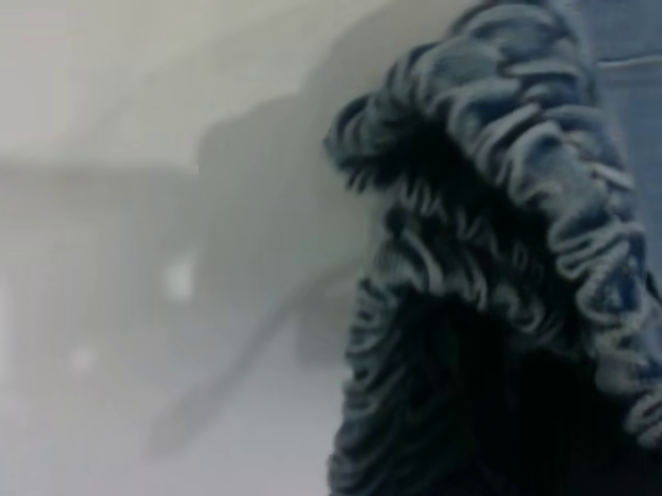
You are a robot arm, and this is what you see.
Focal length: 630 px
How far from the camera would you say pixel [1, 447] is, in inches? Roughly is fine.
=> 7 inches
